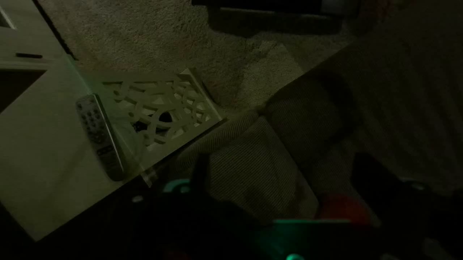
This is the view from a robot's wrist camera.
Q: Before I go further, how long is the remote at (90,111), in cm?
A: approx. 16.4 cm
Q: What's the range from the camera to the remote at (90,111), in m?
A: approx. 0.475 m
